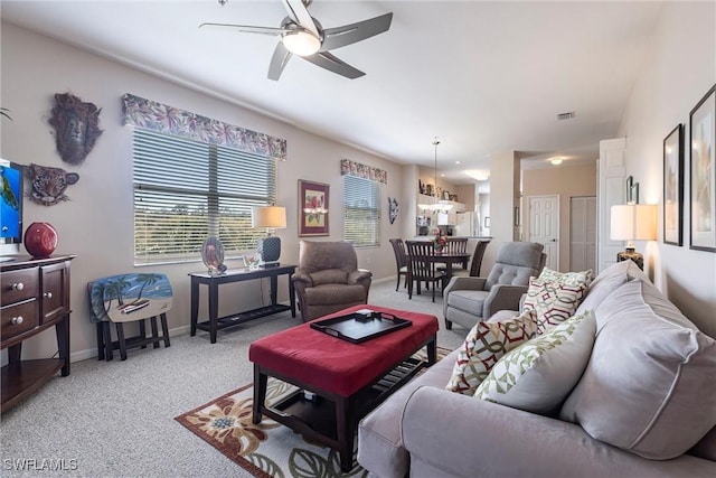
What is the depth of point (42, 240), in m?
2.225
